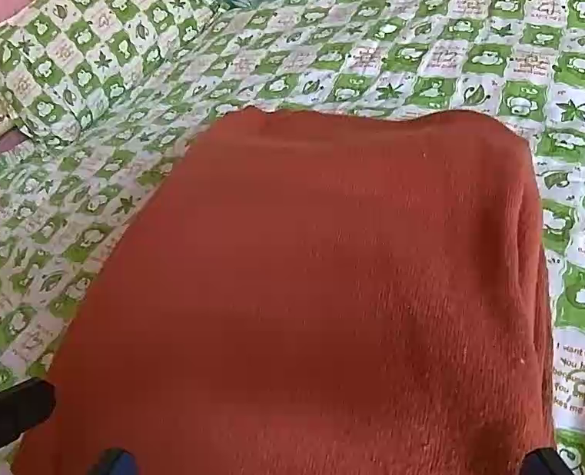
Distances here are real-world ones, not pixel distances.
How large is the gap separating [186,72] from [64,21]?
0.632ft

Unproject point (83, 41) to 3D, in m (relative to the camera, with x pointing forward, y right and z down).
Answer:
(0.554, -0.280, -0.272)

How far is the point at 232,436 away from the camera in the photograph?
0.15 metres

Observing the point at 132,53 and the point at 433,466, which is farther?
the point at 132,53

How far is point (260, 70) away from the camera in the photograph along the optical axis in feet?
1.63

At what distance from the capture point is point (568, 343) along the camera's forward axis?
183mm

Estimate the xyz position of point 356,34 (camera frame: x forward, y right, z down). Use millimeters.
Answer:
(459, 62, -215)

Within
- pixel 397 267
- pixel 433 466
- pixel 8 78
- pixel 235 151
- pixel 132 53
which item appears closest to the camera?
pixel 433 466

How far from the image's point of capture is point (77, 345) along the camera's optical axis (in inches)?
8.13

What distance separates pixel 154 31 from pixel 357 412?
620 mm

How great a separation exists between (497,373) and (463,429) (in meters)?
0.02

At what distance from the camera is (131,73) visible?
23.96 inches

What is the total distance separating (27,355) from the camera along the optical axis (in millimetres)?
265

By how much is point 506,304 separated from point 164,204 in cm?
18.8

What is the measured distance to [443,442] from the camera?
0.13m

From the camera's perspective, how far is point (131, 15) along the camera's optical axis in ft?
1.91

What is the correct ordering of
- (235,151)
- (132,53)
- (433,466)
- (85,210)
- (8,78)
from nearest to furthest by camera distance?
(433,466)
(235,151)
(85,210)
(8,78)
(132,53)

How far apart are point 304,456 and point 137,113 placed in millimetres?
509

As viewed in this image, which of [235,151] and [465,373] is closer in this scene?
[465,373]

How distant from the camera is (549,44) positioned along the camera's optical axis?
35.1cm

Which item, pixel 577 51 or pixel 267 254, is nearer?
pixel 267 254

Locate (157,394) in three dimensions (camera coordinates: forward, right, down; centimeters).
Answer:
(17.2, -5.4, 6.0)

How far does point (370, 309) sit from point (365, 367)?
26 millimetres
